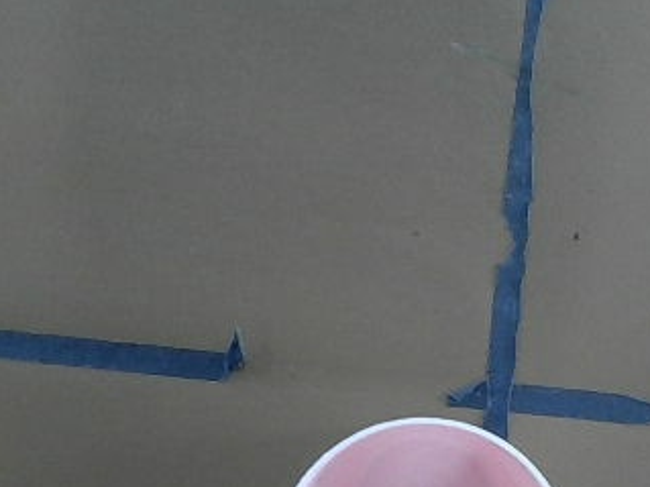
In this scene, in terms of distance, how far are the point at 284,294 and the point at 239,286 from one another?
15 mm

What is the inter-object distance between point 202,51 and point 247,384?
0.114 metres

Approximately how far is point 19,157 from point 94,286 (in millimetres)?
51

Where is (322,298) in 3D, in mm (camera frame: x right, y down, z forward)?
(-1, 19, 321)

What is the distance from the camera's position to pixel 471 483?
0.307 meters

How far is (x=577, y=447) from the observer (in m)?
0.309

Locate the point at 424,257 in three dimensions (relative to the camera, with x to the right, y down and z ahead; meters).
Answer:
(0.034, 0.005, 0.319)

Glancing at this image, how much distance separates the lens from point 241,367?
12.66 inches

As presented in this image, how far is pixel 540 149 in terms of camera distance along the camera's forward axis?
12.50 inches

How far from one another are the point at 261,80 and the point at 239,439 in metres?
0.122

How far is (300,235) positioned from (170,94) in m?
0.065

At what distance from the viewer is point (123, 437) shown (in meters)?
0.324

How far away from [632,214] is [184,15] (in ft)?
0.548

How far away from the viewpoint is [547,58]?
0.320 meters

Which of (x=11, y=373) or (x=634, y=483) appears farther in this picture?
(x=11, y=373)

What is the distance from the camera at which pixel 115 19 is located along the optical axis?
0.334 m

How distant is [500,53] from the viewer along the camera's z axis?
1.054 feet

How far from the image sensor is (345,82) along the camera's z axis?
1.068 ft

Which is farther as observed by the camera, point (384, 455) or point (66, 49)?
point (66, 49)

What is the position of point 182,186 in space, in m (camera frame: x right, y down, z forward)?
(-0.048, -0.019, 0.328)
